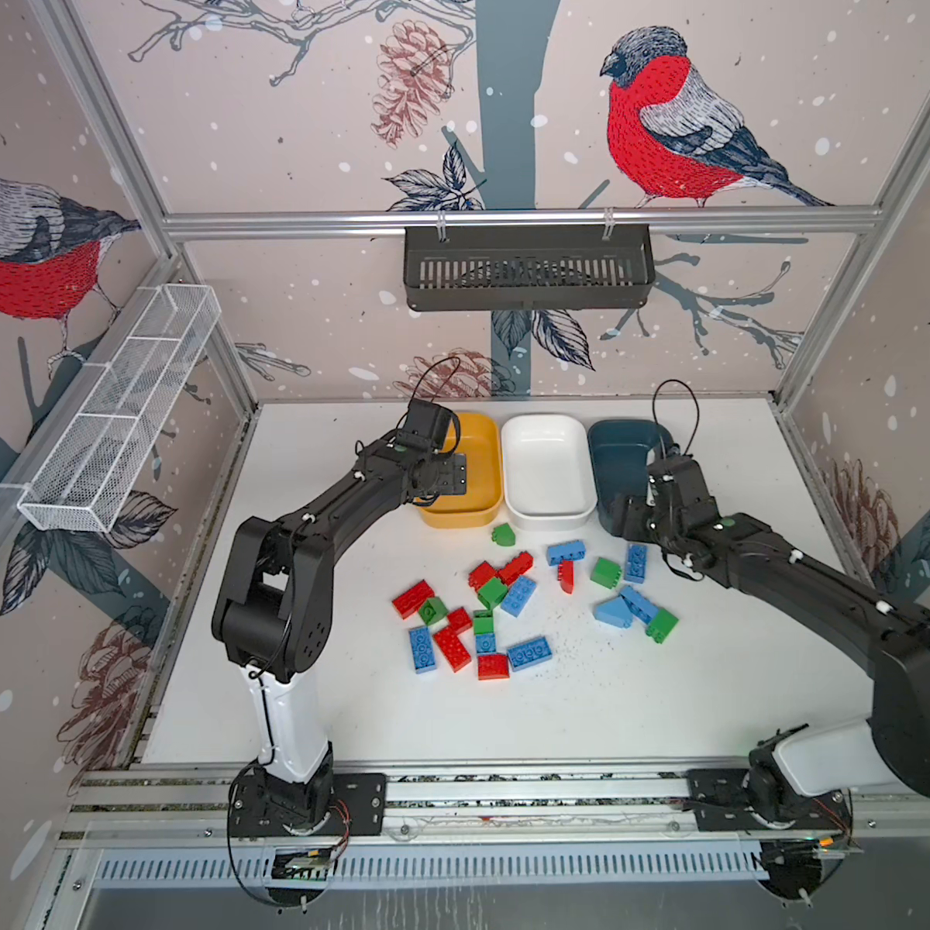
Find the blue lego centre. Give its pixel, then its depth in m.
(516, 601), 0.926 m
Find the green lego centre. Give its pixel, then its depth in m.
(493, 593), 0.917 m
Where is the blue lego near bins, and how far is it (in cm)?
(558, 553), 97.1 cm
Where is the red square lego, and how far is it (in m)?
(483, 573), 0.953 m
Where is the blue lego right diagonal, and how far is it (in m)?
(642, 606), 0.903 m
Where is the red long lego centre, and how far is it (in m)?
(522, 563), 0.952 m
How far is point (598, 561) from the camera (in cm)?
95.7
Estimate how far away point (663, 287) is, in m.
1.080
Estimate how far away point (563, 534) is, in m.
1.023
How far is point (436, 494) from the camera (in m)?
0.883
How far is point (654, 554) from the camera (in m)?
1.003
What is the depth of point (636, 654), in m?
0.886
